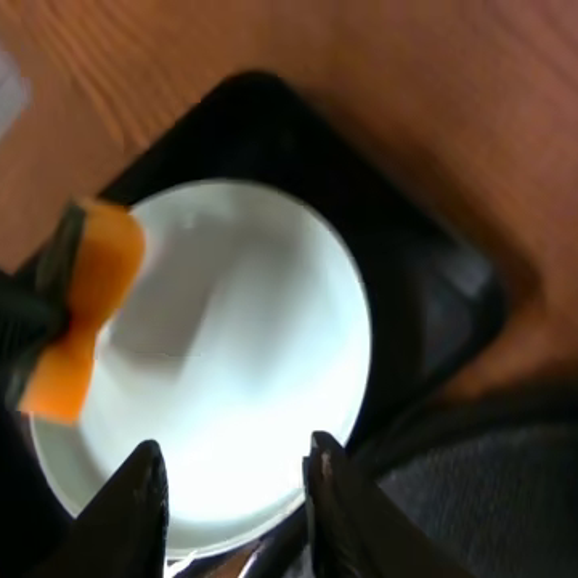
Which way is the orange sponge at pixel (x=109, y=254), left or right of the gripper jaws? left
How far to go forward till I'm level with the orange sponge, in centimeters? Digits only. 13.5
